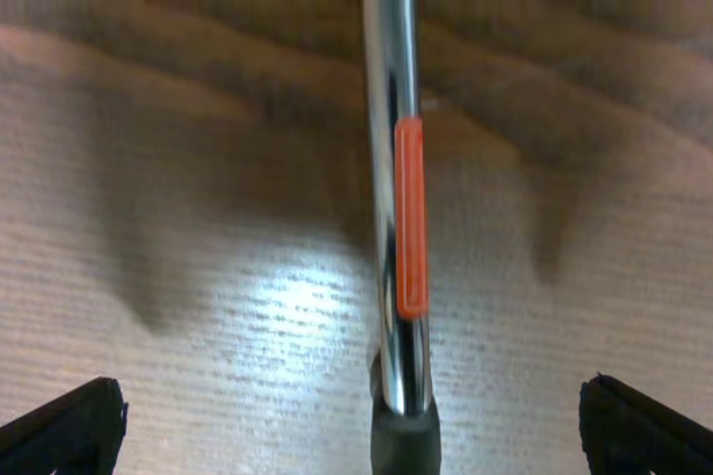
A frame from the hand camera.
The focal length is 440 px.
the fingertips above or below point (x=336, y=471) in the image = above
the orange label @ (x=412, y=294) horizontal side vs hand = right
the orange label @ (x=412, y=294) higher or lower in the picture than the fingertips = higher
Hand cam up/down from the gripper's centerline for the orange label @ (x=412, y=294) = up
